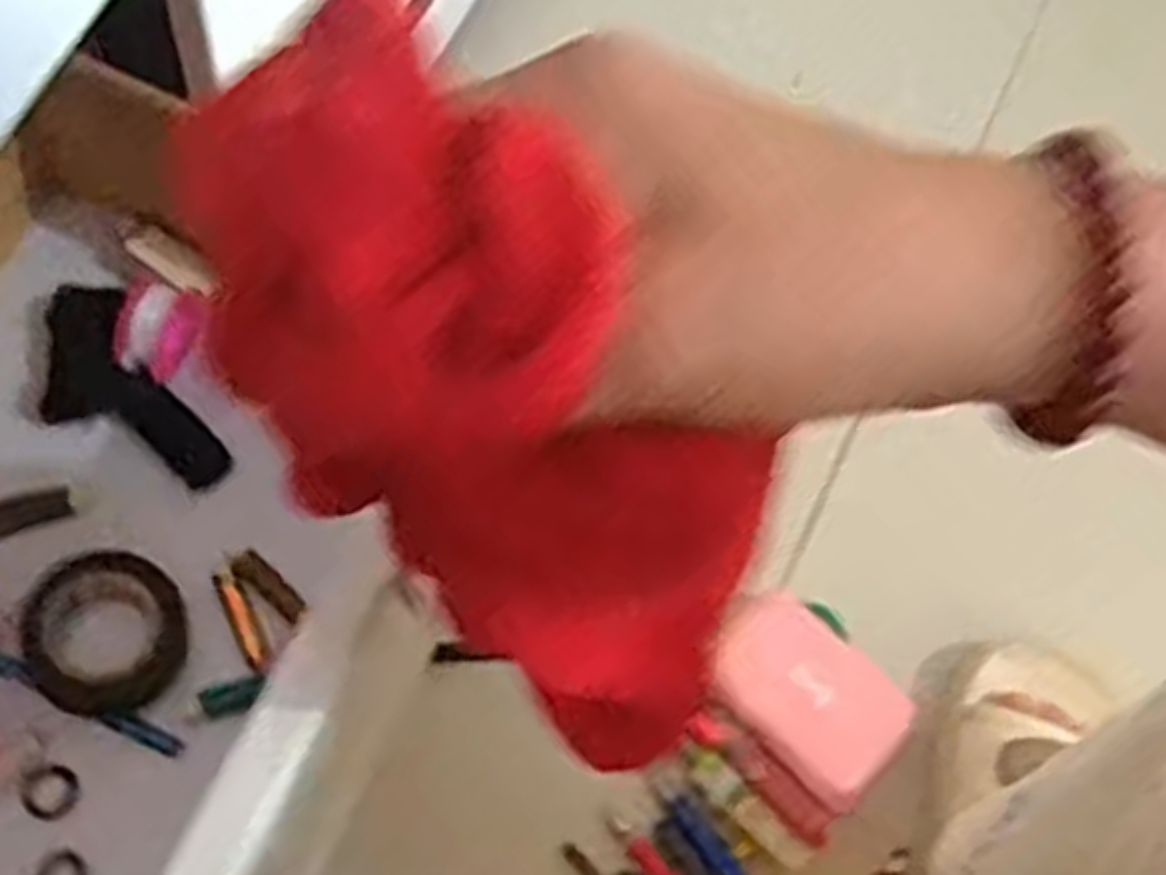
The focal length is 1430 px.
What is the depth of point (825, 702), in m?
0.72
